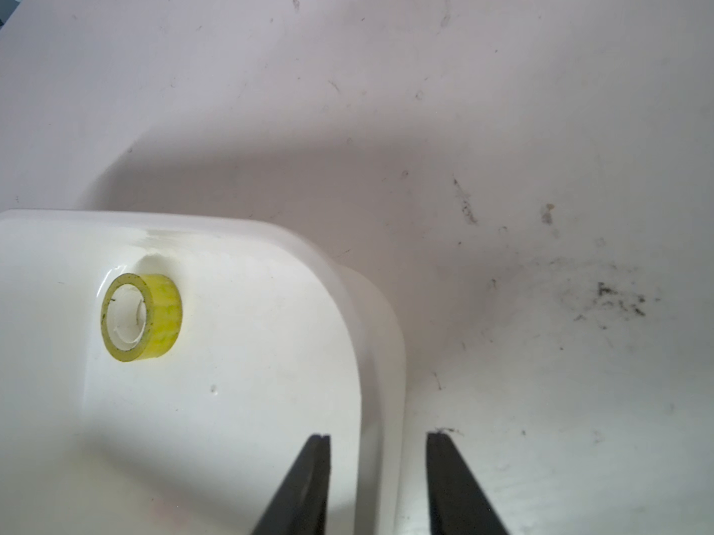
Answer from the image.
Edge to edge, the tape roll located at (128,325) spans 5.0 cm.
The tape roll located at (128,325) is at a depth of 20.7 cm.
